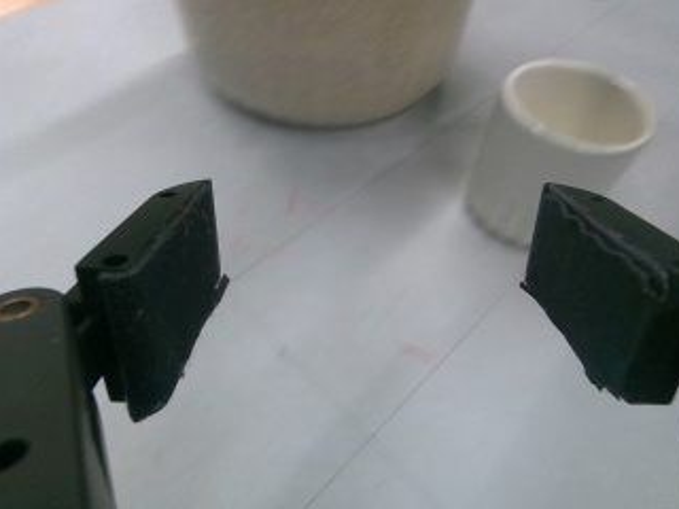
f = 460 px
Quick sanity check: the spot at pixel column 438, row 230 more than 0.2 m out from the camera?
Yes
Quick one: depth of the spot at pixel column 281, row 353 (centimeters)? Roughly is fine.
19
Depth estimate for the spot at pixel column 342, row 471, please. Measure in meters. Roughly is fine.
0.17
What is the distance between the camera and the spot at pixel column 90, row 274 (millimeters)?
76
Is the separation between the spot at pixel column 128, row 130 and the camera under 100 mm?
No
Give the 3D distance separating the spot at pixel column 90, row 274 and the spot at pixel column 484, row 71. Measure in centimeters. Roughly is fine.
31
